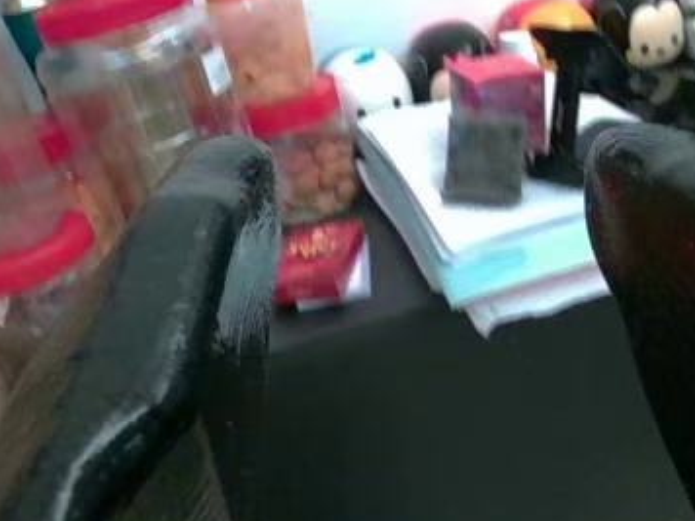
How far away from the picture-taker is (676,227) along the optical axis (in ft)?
0.24

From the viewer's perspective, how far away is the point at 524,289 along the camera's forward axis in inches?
21.64

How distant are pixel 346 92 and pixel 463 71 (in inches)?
7.20

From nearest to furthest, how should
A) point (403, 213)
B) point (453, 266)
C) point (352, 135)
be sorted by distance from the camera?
point (453, 266) < point (403, 213) < point (352, 135)

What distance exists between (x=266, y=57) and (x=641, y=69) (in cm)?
42.3

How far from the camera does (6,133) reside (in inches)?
22.26

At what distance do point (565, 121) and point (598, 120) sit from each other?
7.1 centimetres

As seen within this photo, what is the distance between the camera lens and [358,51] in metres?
0.85

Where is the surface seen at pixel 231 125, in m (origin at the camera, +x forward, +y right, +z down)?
(0.623, -0.093, -0.107)

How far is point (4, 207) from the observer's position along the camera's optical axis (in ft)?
1.86

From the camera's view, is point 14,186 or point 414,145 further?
point 414,145

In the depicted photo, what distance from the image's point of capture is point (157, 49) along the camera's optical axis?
1.854 feet

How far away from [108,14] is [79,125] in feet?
0.30

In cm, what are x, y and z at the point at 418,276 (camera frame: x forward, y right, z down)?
(63.6, 5.6, 1.2)

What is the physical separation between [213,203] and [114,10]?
52.7 cm

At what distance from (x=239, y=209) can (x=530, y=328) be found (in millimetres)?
568

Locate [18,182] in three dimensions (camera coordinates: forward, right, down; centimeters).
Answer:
(57.4, -23.8, -5.7)

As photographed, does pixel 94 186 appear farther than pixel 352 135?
No

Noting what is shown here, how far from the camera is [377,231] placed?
71.7cm

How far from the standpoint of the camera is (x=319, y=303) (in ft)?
2.05

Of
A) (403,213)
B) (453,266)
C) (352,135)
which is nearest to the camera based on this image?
(453,266)

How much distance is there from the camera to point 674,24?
83.7cm

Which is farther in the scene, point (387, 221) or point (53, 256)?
point (387, 221)
